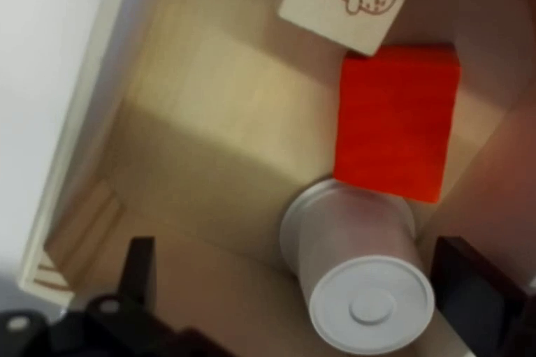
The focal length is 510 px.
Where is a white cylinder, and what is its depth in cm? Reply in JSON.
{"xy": [347, 226], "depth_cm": 17.1}
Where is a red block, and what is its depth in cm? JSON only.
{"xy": [400, 82], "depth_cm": 15.7}
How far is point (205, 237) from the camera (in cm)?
21.3
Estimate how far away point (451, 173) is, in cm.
19.2
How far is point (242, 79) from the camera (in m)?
0.184
